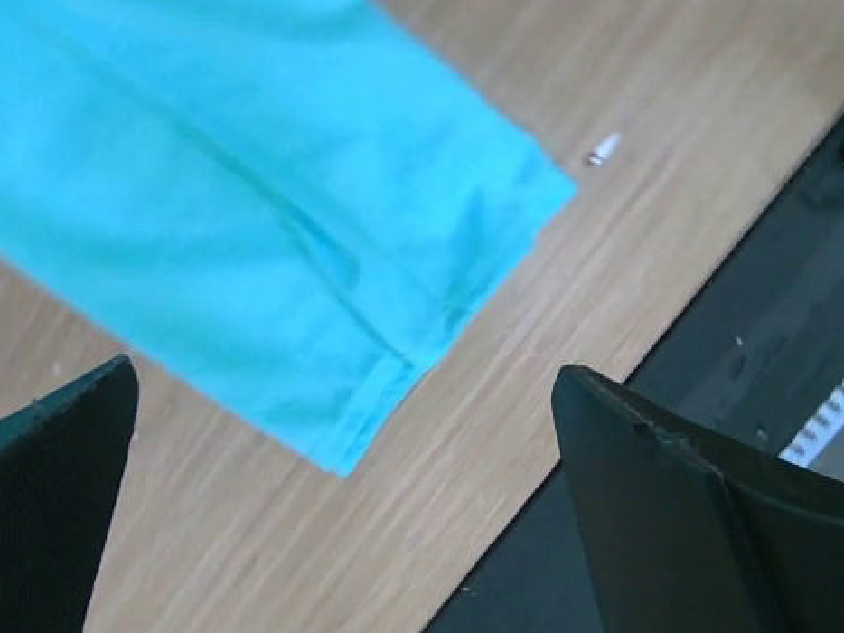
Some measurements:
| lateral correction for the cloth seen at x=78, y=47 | left |
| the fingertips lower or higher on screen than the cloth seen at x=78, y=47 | lower |
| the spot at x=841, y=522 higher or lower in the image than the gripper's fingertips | lower |
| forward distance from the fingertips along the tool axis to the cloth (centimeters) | 23 |
